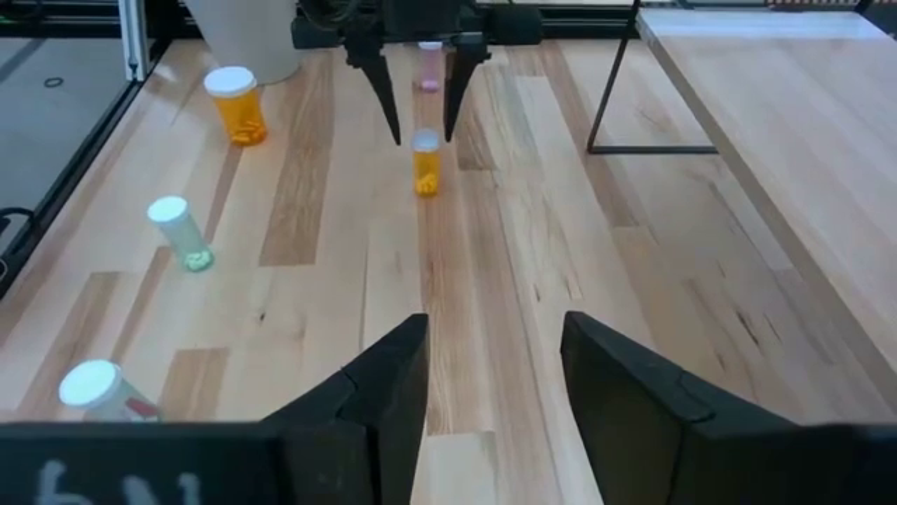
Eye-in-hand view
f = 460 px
(1) If this photo were placed immediately to the left of another photo, would the orange bottle located at (x=231, y=86) be closer to the join than to this photo's outer edge?
Solution: No.
(2) If a tracker's offset is estimated x minus true x (rightward positive), and it put the estimate on the orange bottle located at (x=231, y=86) when the truth was the pink bottle located at (x=430, y=54), is the offset positive or negative?
Solution: Negative.
